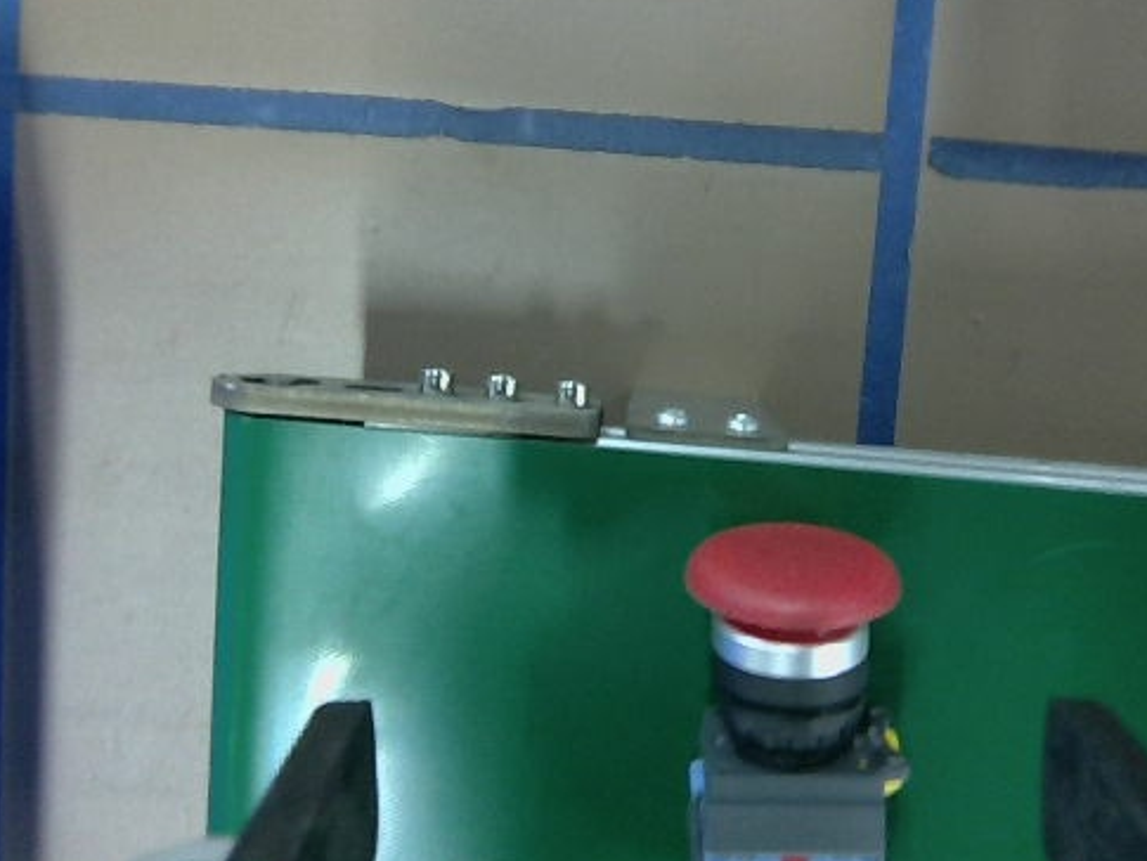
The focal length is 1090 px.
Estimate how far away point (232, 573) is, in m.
0.230
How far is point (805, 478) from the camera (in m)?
0.226
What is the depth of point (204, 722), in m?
0.307
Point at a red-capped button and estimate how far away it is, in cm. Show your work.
Location: (788, 583)
Opposite edges: (687, 583), (899, 583)
Size in pixels = 899 - 687 = 212 px
Physical size ≈ 4.4 cm
Distance = focal length * physical size / size in pixels = 1090 * 4.4 / 212 = 22.6 cm
